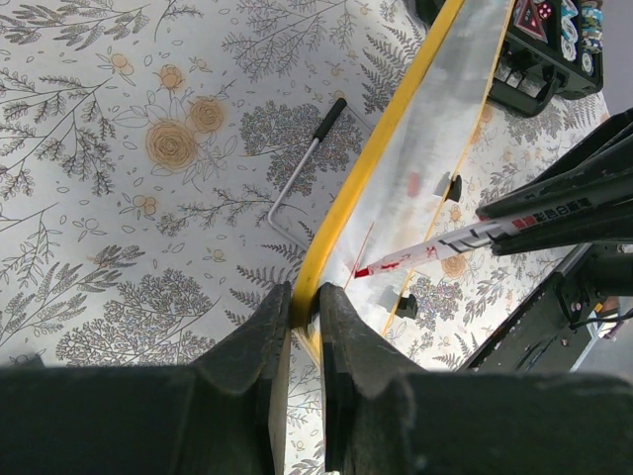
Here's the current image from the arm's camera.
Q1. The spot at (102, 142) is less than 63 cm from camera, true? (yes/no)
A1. Yes

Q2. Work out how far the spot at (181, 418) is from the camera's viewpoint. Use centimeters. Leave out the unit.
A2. 3.5

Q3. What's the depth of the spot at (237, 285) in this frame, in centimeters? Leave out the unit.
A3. 35.1

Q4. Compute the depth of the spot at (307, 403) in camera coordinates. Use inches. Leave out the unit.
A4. 14.7

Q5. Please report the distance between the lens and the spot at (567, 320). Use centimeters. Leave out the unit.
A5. 59.2

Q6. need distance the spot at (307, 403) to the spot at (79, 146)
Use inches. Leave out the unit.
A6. 10.8

